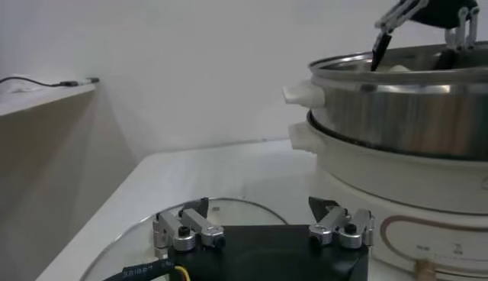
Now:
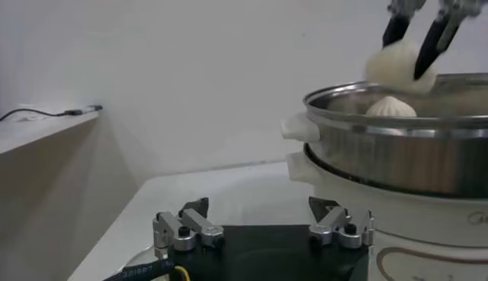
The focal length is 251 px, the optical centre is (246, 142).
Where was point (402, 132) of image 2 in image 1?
[415, 89]
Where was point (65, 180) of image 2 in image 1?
[63, 155]
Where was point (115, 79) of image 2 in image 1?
[112, 50]
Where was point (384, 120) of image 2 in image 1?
[396, 76]
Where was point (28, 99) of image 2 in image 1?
[23, 70]
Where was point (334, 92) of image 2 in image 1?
[341, 61]
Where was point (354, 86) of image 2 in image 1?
[362, 57]
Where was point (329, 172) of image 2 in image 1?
[333, 138]
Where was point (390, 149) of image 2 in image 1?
[400, 108]
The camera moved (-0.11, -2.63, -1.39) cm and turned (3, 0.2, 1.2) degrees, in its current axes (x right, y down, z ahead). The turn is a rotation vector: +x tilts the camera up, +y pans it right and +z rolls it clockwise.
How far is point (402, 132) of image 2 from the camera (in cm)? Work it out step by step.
Same point in image 1: (415, 89)
Lens distortion: small
With the camera's turn undone = (415, 89) rotated by (-3, -0.2, -1.2) degrees = (411, 99)
Shift in y = 99 - 132 = -33 px
Pixels from centre = 99 - 142 = -43 px
Depth = (focal length * move down - pixels from centre * move ahead) / shift = (251 * (-2.63) - (-43) * (-1.39)) / (-33) = (-660.13 - 59.77) / (-33) = -719.9 / (-33) = 21.8 cm
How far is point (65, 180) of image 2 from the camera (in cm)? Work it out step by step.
Same point in image 1: (63, 155)
Lens distortion: small
With the camera's turn undone = (63, 155) rotated by (-3, -0.2, -1.2) degrees = (61, 172)
Shift in y = 172 - 180 = -8 px, too small to triangulate
Depth by eye: about 73.7 cm
